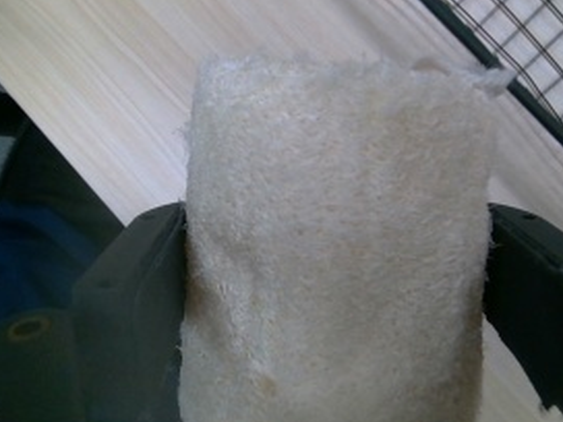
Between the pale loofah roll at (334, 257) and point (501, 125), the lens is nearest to the pale loofah roll at (334, 257).
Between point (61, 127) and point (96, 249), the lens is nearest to point (61, 127).
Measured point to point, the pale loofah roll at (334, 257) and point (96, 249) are 12.8 in apart.
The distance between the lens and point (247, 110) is 3.0 in.
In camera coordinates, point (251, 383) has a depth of 3.3 in.
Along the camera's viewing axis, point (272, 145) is 3.0 in out.
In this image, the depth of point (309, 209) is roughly 3.0 in.
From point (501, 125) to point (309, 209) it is 6.0 in.
